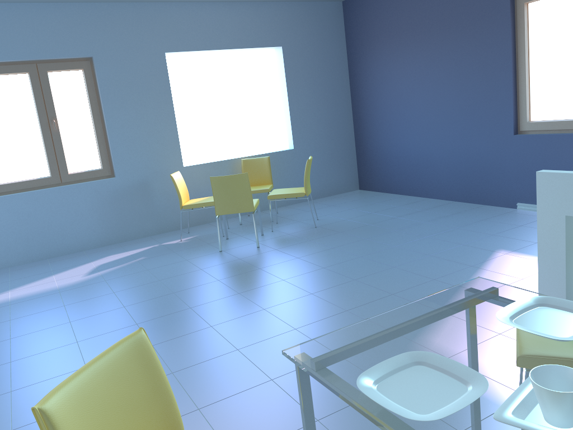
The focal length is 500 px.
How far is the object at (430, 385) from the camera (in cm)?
101.3
